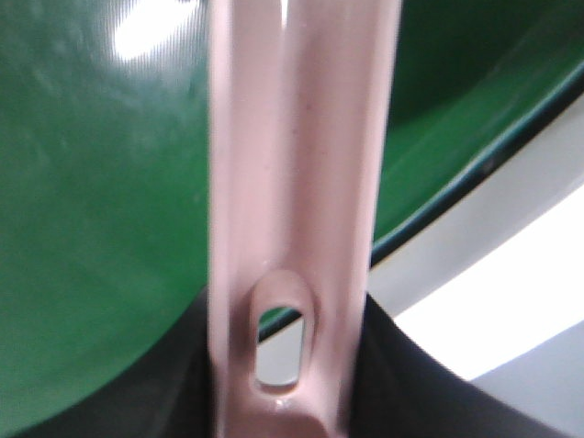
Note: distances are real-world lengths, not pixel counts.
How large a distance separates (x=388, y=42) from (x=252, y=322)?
6.8 cm

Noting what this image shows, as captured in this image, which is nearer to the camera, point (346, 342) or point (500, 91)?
point (346, 342)

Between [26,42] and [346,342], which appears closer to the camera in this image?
[346,342]

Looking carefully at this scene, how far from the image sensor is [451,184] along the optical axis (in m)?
0.193

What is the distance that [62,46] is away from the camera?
6.41 inches

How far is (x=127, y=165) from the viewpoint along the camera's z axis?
0.195 meters

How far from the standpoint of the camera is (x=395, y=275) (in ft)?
0.654

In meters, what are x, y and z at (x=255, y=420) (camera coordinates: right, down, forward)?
(-0.008, 0.042, 0.098)

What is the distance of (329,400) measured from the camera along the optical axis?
70 mm

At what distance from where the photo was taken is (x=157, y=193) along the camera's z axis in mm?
204

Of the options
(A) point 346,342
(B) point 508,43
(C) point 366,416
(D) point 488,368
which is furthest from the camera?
(D) point 488,368

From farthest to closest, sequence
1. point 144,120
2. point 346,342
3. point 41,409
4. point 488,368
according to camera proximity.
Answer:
point 41,409
point 488,368
point 144,120
point 346,342

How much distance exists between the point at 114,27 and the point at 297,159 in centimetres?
10.1

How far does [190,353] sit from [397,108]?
13.0cm

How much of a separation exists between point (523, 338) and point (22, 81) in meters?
0.225

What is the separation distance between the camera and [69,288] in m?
0.247

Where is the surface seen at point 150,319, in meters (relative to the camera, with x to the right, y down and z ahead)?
(-0.081, 0.057, 0.262)

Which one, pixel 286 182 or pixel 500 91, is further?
pixel 500 91

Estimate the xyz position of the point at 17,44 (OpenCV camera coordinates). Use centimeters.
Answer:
(-10.1, -6.4, 16.3)

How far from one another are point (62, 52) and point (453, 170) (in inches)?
6.28

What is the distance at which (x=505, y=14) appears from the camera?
0.501ft

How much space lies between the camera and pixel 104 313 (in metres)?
0.260
